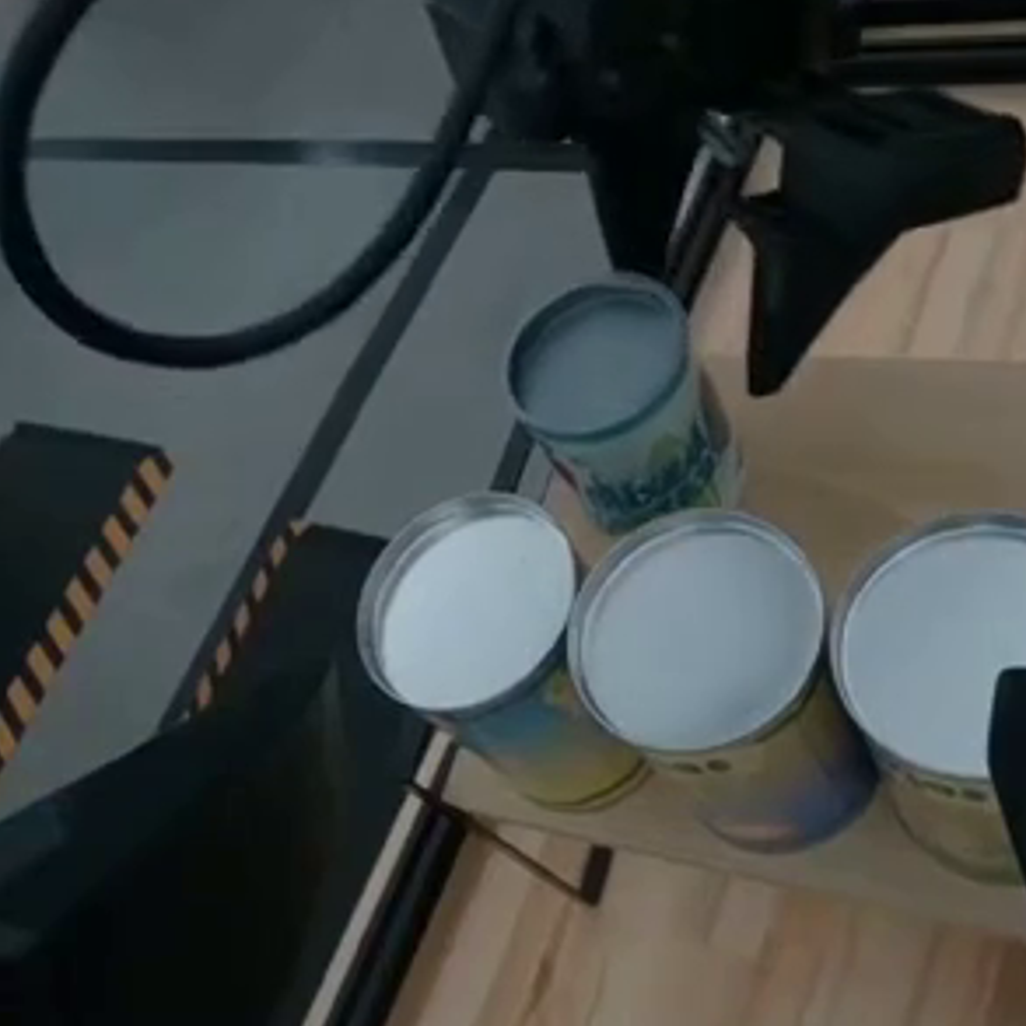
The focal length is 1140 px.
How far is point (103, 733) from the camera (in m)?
1.73
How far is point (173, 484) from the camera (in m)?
2.00
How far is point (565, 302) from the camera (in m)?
0.38
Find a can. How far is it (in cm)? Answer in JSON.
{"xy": [614, 386], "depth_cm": 35.9}
